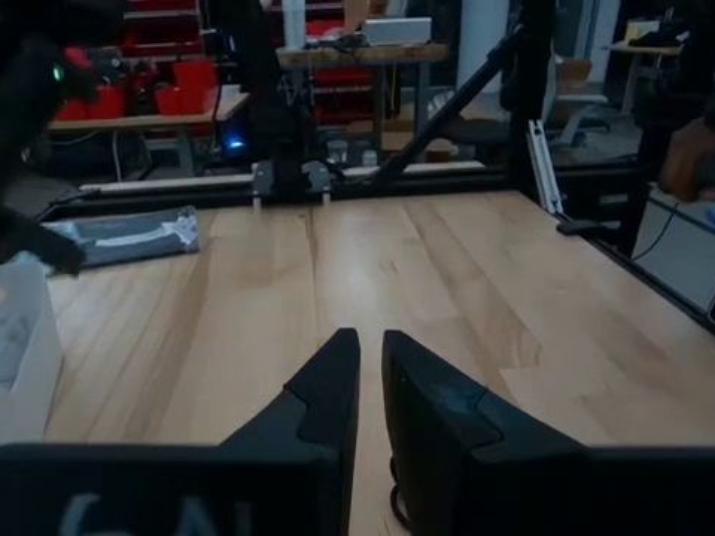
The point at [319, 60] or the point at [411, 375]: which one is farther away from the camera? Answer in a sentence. Of the point at [319, 60] and the point at [411, 375], the more remote from the camera is the point at [319, 60].
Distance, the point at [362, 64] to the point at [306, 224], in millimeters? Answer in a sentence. Measured point to point, the point at [362, 64] and the point at [306, 224] are 1683 mm apart.
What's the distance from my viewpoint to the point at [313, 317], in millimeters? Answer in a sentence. Measured from the camera, the point at [313, 317] is 466 mm away.
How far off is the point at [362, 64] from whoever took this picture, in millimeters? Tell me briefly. The point at [362, 64] is at a depth of 2145 mm.
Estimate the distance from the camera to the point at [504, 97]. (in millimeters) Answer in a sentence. Relative to the camera, the point at [504, 97] sits at a depth of 764 mm.
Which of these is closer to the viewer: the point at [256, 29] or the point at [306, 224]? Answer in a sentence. Between the point at [256, 29] and the point at [306, 224], the one closer to the camera is the point at [256, 29].
